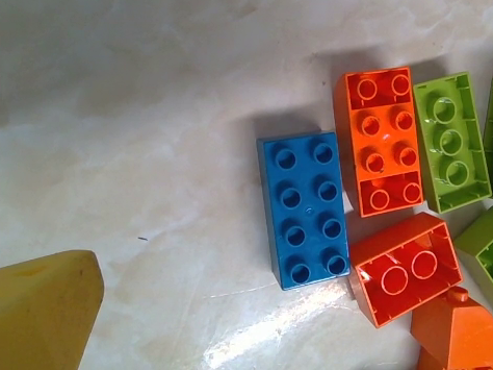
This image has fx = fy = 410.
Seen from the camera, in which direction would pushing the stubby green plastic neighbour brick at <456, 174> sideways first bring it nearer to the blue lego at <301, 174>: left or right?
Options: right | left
left
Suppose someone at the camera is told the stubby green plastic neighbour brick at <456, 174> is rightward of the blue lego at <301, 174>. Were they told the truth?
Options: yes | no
yes
